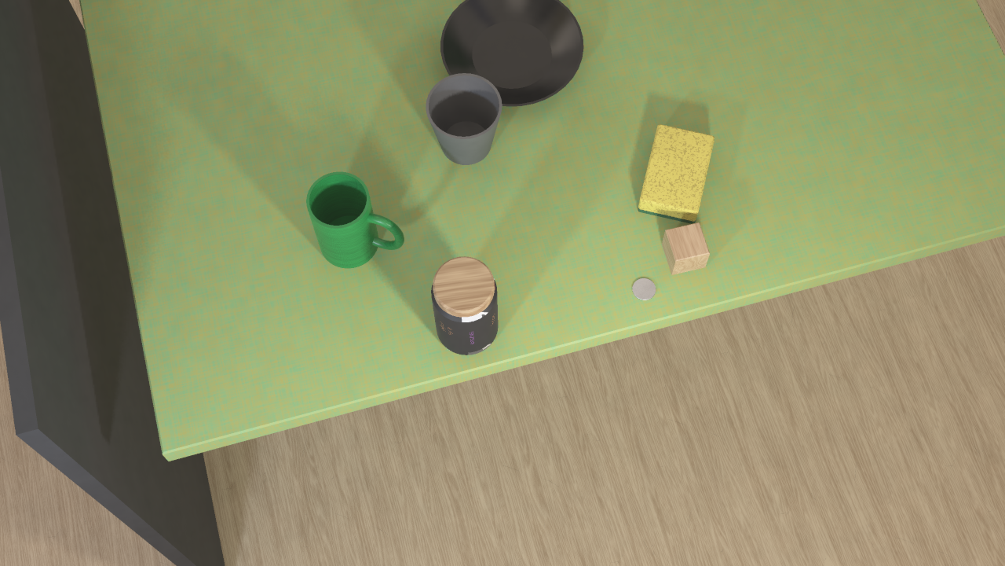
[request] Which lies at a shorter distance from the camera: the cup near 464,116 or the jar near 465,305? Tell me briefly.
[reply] The jar, it seems.
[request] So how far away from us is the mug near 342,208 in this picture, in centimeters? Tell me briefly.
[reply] Estimated at 141 centimeters.
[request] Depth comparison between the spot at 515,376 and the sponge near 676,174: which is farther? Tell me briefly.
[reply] The spot at 515,376, by depth.
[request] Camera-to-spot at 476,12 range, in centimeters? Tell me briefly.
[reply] 152 centimeters.
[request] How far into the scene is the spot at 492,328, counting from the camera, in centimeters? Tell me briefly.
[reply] 133 centimeters or so.
